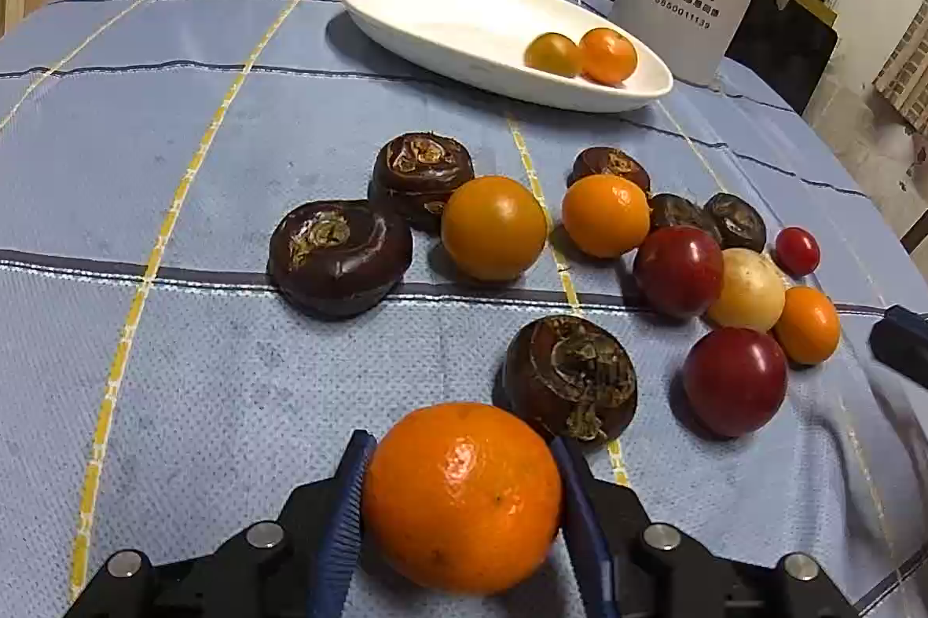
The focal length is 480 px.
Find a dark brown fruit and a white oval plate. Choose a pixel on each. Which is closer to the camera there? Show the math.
Dark brown fruit: pixel (570, 377), depth ≈ 12.9 cm
White oval plate: pixel (438, 20), depth ≈ 33.0 cm
Comparison: 12.9 < 33.0
Closer to the camera: dark brown fruit
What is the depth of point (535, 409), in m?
0.130
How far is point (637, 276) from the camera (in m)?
0.182
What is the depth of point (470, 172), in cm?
18.6
